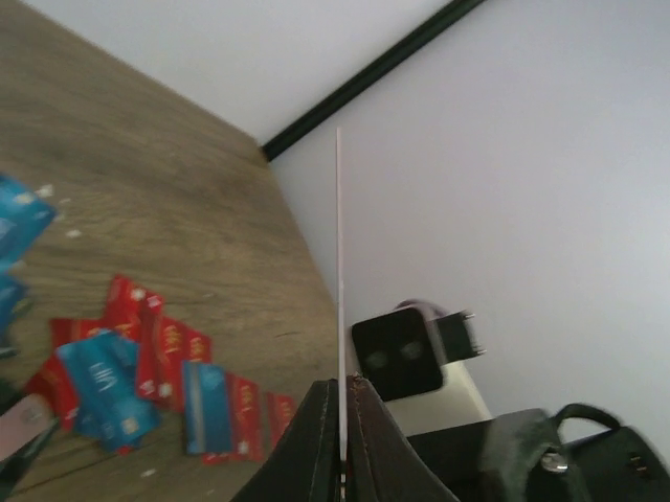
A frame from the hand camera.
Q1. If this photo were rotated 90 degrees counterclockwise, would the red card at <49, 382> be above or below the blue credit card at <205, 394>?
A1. below

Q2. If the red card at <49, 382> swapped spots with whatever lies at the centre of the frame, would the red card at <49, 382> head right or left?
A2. right

